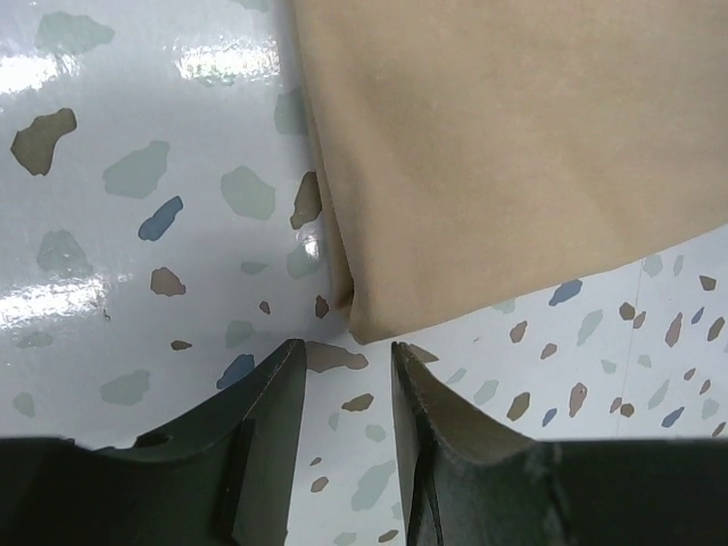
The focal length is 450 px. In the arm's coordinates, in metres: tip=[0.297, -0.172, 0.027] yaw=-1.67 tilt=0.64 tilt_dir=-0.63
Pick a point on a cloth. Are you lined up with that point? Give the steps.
Cloth: pixel (512, 148)
Going straight down, the gripper lands at: (331, 329)
Gap right in the picture: about 0.063 m
Gap up in the picture: about 0.066 m
Picture right, in the arm's axes = (cos(yaw), sin(yaw)) = (cos(-1.67), sin(-1.67)) = (-0.099, -0.995)
Picture up, in the arm's axes = (-sin(yaw), cos(yaw)) = (0.995, -0.099)
Move = gap right * picture right + gap up * picture up = 0.063 * (-0.099, -0.995) + 0.066 * (0.995, -0.099) = (0.059, -0.069) m
Goal = tip + move = (0.297, -0.172) + (0.059, -0.069) = (0.356, -0.241) m
Length of the move = sqrt(0.059^2 + (-0.069)^2) = 0.091 m
Lined up (within 0.02 m)? 0.091 >= 0.02, so no
